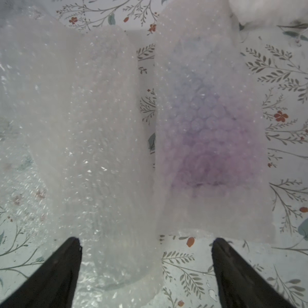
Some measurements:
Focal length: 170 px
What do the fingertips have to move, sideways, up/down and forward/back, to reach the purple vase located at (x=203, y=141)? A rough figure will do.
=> 0.04 m to the right, then 0.04 m up, then 0.05 m forward.
